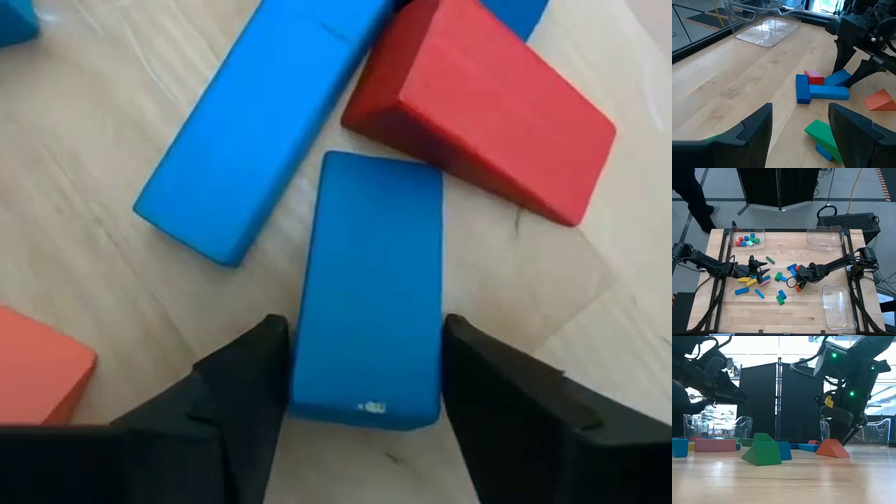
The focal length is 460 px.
The short blue block at [372, 286] has a depth from the camera of 97mm.
Seen from the camera, the longer blue bar at [271, 119] lies at a depth of 96mm.
In camera coordinates, the point at [315, 277] has a depth of 96mm.
The z-distance from the camera to the point at [97, 43] is 108mm.
Of the point at [258, 422] and the red wedge at [481, 103], the one sitting further away is the red wedge at [481, 103].
Along the camera's viewing axis, the point at [336, 108] is 112mm out.
